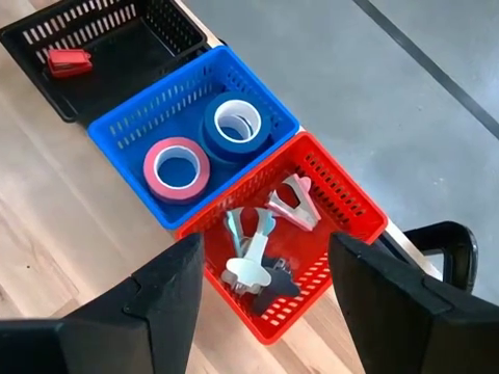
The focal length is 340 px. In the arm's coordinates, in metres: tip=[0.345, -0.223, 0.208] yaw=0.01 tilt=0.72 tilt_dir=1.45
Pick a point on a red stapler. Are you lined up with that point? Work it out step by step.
Red stapler: at (67, 62)
Spot straight below the gripper: (227, 287)
Offset right in the picture ≈ -0.162 m
Offset up in the picture ≈ 0.208 m
Picture right, in the arm's axes = (cos(yaw), sin(yaw)) = (cos(0.01), sin(0.01)) = (1.000, 0.010)
Picture up, in the arm's axes = (-sin(yaw), cos(yaw)) = (-0.010, 1.000)
Move = offset right × picture right + offset up × picture up = -0.162 × (1.000, 0.010) + 0.208 × (-0.010, 1.000) = (-0.164, 0.206) m
Target = tip + move = (0.345, -0.223) + (-0.164, 0.206) = (0.181, -0.017) m
Length of the move = √((-0.164)² + 0.206²) = 0.263 m
Lined up (within 0.02 m)? 0.263 ≥ 0.02, so no
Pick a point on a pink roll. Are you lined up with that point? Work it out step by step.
Pink roll: at (177, 169)
Spot straight below the gripper: (227, 287)
Offset right in the picture ≈ -0.050 m
Offset up in the picture ≈ 0.112 m
Picture right, in the arm's axes = (cos(yaw), sin(yaw)) = (cos(0.01), sin(0.01)) = (1.000, 0.010)
Picture up, in the arm's axes = (-sin(yaw), cos(yaw)) = (-0.010, 1.000)
Move = offset right × picture right + offset up × picture up = -0.050 × (1.000, 0.010) + 0.112 × (-0.010, 1.000) = (-0.051, 0.112) m
Target = tip + move = (0.345, -0.223) + (-0.051, 0.112) = (0.294, -0.111) m
Length of the move = √((-0.051)² + 0.112²) = 0.123 m
Lined up (within 0.02 m)? 0.123 ≥ 0.02, so no
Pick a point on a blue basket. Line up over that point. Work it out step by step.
Blue basket: at (125, 131)
Spot straight below the gripper: (227, 287)
Offset right in the picture ≈ -0.098 m
Offset up in the picture ≈ 0.137 m
Picture right, in the arm's axes = (cos(yaw), sin(yaw)) = (cos(0.01), sin(0.01)) = (1.000, 0.010)
Picture up, in the arm's axes = (-sin(yaw), cos(yaw)) = (-0.010, 1.000)
Move = offset right × picture right + offset up × picture up = -0.098 × (1.000, 0.010) + 0.137 × (-0.010, 1.000) = (-0.099, 0.136) m
Target = tip + move = (0.345, -0.223) + (-0.099, 0.136) = (0.246, -0.087) m
Length of the move = √((-0.099)² + 0.136²) = 0.168 m
Lined up already (within 0.02 m)? 0.168 ≥ 0.02, so no
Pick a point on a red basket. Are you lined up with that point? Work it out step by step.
Red basket: at (342, 203)
Spot straight below the gripper: (227, 287)
Offset right in the picture ≈ 0.108 m
Offset up in the picture ≈ 0.078 m
Picture right, in the arm's axes = (cos(yaw), sin(yaw)) = (cos(0.01), sin(0.01)) = (1.000, 0.010)
Picture up, in the arm's axes = (-sin(yaw), cos(yaw)) = (-0.010, 1.000)
Move = offset right × picture right + offset up × picture up = 0.108 × (1.000, 0.010) + 0.078 × (-0.010, 1.000) = (0.107, 0.079) m
Target = tip + move = (0.345, -0.223) + (0.107, 0.079) = (0.452, -0.144) m
Length of the move = √(0.107² + 0.079²) = 0.133 m
Lined up (within 0.02 m)? 0.133 ≥ 0.02, so no
